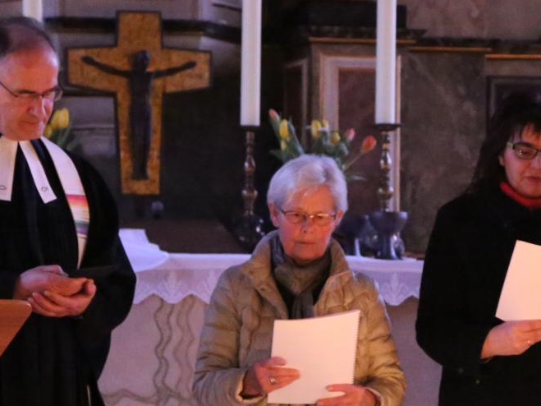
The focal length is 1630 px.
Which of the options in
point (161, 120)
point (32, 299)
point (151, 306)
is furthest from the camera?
point (161, 120)

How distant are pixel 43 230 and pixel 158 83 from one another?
7.21 ft

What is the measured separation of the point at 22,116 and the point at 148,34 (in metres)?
2.35

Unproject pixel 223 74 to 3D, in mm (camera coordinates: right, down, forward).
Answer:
(-192, -526, 6685)

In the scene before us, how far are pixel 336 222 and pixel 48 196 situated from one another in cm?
71

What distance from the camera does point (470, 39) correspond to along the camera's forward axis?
7.07 meters

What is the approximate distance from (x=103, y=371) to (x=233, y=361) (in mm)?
1355

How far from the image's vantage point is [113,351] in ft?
17.4

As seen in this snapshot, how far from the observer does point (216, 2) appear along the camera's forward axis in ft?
21.5

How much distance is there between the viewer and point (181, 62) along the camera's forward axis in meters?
6.16

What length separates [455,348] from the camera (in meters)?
3.84

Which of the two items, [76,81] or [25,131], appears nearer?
[25,131]

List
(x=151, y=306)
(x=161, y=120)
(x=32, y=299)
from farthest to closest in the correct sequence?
(x=161, y=120)
(x=151, y=306)
(x=32, y=299)

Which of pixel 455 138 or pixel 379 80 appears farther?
pixel 455 138

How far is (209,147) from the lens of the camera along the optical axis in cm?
693

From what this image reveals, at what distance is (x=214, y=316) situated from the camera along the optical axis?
13.3 feet

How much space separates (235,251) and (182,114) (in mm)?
967

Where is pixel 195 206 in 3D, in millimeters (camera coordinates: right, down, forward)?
(-315, 16, 6885)

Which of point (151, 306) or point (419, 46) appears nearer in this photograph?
point (151, 306)

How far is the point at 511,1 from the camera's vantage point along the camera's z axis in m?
7.66

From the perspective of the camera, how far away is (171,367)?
533 centimetres

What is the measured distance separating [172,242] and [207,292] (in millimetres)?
984

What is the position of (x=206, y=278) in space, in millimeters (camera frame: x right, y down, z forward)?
(-206, 242, 5258)
